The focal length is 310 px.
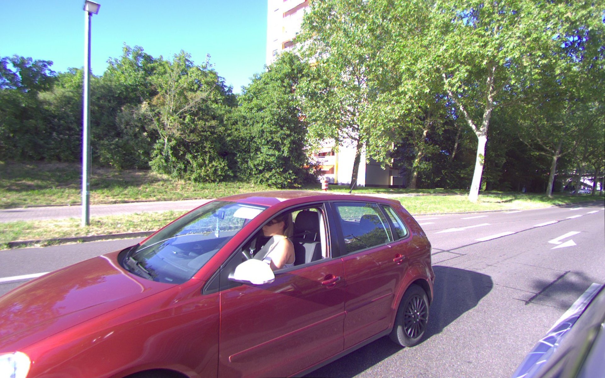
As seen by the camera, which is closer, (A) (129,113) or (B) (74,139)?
(B) (74,139)

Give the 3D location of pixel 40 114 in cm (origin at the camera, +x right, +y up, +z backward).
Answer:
(-1447, 383, -1753)

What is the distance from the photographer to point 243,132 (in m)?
22.2

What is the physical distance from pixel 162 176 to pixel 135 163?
200 centimetres

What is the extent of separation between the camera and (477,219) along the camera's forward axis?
1453 cm

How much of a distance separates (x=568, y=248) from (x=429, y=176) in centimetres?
3248

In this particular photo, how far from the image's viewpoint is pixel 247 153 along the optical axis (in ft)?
73.4

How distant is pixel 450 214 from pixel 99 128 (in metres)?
20.6

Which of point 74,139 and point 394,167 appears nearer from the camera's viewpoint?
point 74,139

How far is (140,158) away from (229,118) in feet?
21.7

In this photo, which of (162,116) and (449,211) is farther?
(162,116)

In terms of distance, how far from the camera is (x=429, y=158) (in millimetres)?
42749

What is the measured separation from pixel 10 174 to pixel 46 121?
3.75 m

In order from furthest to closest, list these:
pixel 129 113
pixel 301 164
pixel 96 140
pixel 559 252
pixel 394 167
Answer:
pixel 394 167, pixel 301 164, pixel 129 113, pixel 96 140, pixel 559 252

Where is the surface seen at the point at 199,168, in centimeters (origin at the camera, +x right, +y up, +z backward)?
(-630, 100, -1987)

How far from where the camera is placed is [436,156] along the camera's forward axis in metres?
40.7

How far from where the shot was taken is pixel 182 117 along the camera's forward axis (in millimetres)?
20481

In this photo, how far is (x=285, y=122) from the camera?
915 inches

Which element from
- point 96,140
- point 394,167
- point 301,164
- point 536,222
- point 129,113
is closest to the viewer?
point 536,222

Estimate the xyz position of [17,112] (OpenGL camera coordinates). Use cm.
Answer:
(-1490, 370, -1657)

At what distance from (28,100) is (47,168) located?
3.46 m

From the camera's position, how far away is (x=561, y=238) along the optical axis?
9324 millimetres

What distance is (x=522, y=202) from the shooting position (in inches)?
992
